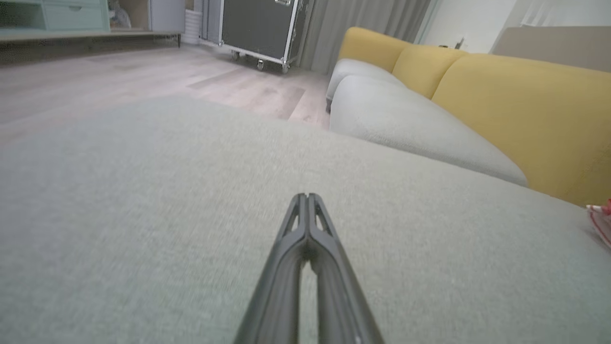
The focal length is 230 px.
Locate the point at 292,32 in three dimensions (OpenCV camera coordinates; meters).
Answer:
(-0.126, -1.508, 2.323)

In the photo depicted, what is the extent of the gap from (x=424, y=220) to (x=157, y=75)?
75.27 inches

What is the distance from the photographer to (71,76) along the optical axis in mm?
1245

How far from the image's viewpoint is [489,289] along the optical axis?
195mm

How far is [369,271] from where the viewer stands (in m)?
0.18

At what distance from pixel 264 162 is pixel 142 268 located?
0.16m

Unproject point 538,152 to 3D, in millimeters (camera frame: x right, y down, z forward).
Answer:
(737, -94, 705)

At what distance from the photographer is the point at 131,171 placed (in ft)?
0.69

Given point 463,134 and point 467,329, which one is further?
point 463,134

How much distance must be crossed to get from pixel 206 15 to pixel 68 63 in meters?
2.39

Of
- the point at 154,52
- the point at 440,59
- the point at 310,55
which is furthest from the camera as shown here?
the point at 310,55

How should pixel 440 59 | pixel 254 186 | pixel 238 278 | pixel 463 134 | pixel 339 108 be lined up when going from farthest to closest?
pixel 440 59 > pixel 339 108 > pixel 463 134 > pixel 254 186 > pixel 238 278

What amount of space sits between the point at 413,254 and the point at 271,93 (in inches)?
74.59

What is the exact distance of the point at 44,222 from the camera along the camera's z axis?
0.499 feet

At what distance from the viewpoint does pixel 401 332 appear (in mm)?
152

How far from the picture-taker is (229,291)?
0.15 metres

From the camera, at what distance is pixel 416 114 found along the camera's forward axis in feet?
2.62

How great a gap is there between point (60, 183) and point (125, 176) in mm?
46

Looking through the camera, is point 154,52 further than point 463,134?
Yes

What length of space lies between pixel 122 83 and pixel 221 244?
5.415 ft

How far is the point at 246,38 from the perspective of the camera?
231.8 centimetres

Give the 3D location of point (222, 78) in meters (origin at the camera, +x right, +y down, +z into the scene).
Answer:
(-0.680, -0.855, 1.906)

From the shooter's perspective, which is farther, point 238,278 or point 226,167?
point 226,167
